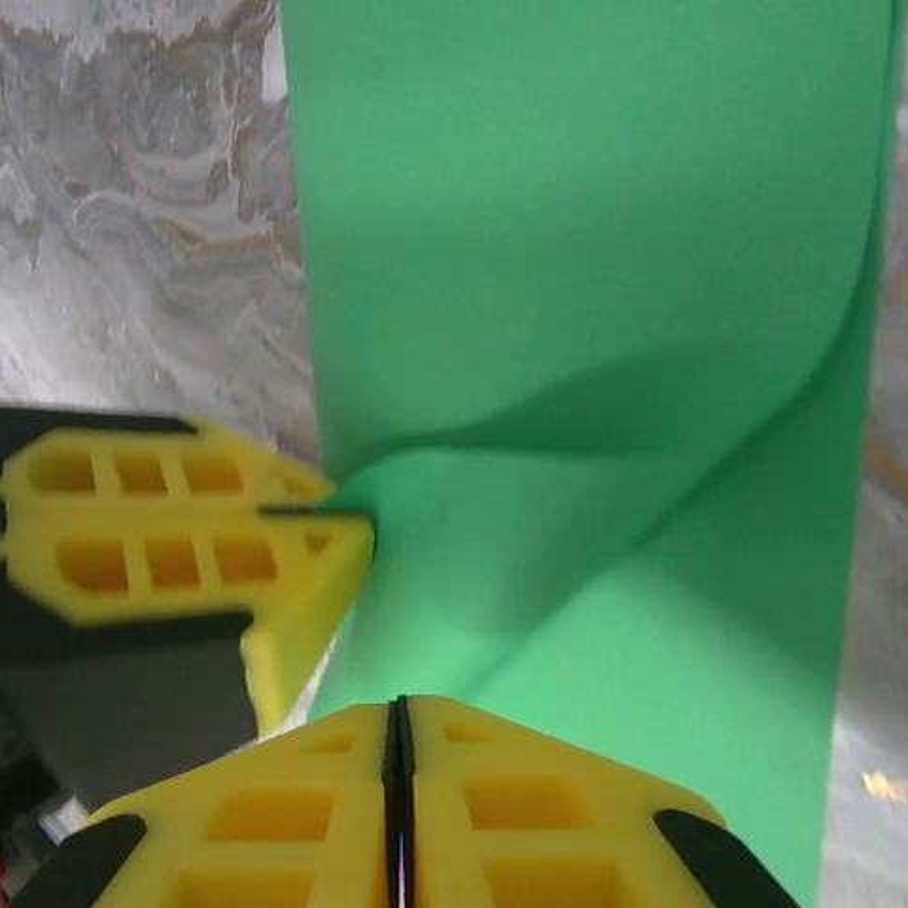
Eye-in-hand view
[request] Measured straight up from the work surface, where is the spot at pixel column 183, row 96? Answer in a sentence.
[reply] Measured up from the work surface, the spot at pixel column 183, row 96 is at 0.000 m.
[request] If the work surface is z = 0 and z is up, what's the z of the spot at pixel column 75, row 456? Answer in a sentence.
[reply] The spot at pixel column 75, row 456 is 0.046 m above the work surface.
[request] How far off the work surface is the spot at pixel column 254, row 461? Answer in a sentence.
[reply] Measured up from the work surface, the spot at pixel column 254, row 461 is at 0.018 m.
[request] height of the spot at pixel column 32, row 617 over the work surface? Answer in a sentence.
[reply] Relative to the work surface, the height of the spot at pixel column 32, row 617 is 0.066 m.
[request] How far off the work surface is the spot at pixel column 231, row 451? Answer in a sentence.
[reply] Relative to the work surface, the height of the spot at pixel column 231, row 451 is 0.021 m.
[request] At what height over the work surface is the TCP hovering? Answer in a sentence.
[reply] The tool tip's height over the work surface is 0.038 m.
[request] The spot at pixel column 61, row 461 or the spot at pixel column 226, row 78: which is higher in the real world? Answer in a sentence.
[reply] The one that's higher is the spot at pixel column 61, row 461.
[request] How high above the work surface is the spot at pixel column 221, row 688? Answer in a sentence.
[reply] The spot at pixel column 221, row 688 is 0.043 m above the work surface.
